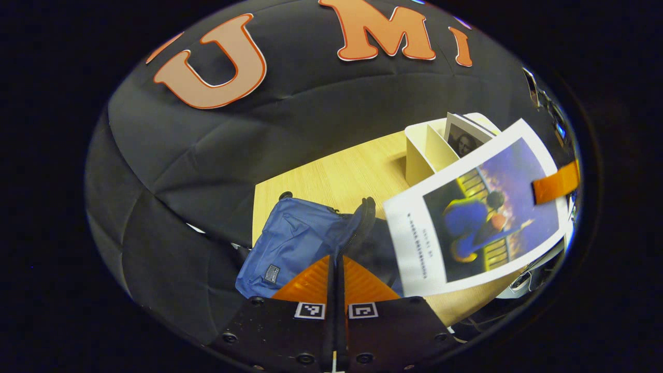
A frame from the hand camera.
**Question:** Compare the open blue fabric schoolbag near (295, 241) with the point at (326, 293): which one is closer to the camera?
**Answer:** The point at (326, 293) is closer.

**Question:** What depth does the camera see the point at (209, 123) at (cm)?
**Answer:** Roughly 35.9 centimeters.

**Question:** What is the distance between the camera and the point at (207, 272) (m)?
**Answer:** It's about 0.445 meters away.

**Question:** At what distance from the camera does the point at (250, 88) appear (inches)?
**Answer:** 12.2 inches.

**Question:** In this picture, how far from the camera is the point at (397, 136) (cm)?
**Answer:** 62.4 centimeters or so.

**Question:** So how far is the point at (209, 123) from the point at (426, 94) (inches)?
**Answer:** Estimated: 29.4 inches.

